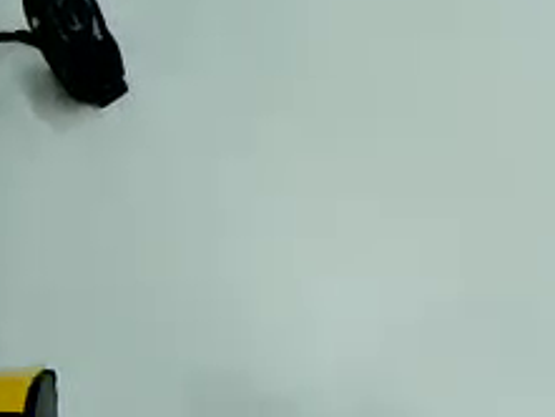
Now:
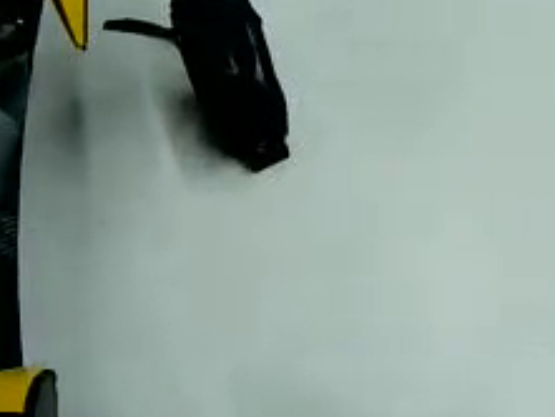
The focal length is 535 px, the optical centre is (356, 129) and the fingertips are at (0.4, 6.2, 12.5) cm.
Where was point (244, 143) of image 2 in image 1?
[93, 87]
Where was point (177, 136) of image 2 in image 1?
[39, 102]
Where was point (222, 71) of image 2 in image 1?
[68, 29]
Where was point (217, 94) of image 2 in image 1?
[66, 53]
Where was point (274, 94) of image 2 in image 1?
[110, 43]
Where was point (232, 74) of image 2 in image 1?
[76, 30]
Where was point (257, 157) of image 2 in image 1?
[104, 94]
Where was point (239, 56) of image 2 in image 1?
[80, 15]
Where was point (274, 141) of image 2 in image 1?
[116, 80]
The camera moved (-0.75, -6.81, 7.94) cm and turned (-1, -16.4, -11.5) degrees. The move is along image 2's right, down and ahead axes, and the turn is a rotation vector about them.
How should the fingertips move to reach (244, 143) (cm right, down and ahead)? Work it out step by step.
In image 1: (93, 87)
Lens distortion: too large to triangulate
Depth ≈ 28.6 cm
Right of the camera = (x - centre x) × depth / focal length = (244 - 356) × 28.6 / 535 = -6.0 cm
Down from the camera = (y - centre y) × depth / focal length = (143 - 129) × 28.6 / 535 = 0.7 cm
Offset = (right, down, depth) - fingertips = (-6.0, 0.7, 28.6) - (0.4, 6.2, 12.5) = (-6.4, -5.5, 16.1) cm
Between the fingers? no
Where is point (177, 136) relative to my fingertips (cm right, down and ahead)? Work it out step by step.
In image 1: (39, 102)
Lens distortion: too large to triangulate
Depth ≈ 32.3 cm
Right of the camera ≈ -11.3 cm
Down from the camera ≈ 0.5 cm
Offset = (right, down, depth) - fingertips = (-11.3, 0.5, 32.3) - (0.4, 6.2, 12.5) = (-11.7, -5.7, 19.8) cm
Between the fingers? no
